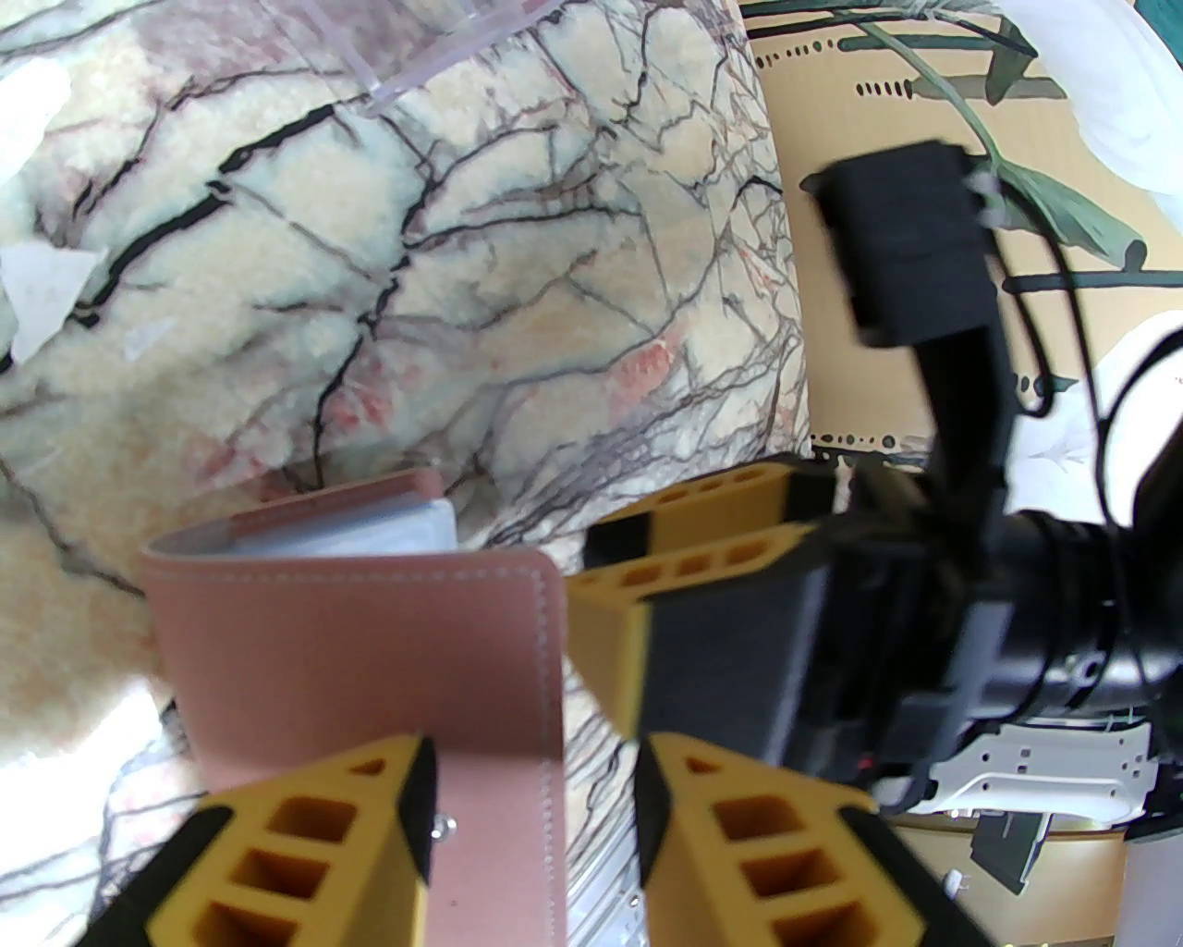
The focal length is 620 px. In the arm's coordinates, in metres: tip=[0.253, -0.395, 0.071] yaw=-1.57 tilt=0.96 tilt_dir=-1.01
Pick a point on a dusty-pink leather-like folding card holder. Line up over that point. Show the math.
Dusty-pink leather-like folding card holder: at (298, 658)
Spot straight below the gripper: (505, 738)
Gap right in the image ≈ -0.022 m
Gap up in the image ≈ 0.013 m
Image right, in the arm's axes = (cos(yaw), sin(yaw)) = (cos(-1.57), sin(-1.57)) = (0.001, -1.000)
Image up, in the arm's axes = (-sin(yaw), cos(yaw)) = (1.000, 0.001)
Move = gap right × image right + gap up × image up = -0.022 × (0.001, -1.000) + 0.013 × (1.000, 0.001) = (0.013, 0.022) m
Target = tip + move = (0.253, -0.395) + (0.013, 0.022) = (0.266, -0.373) m
Length of the move = √(0.013² + 0.022²) = 0.026 m
Lined up to begin with (within 0.02 m)? 0.026 ≥ 0.02, so no
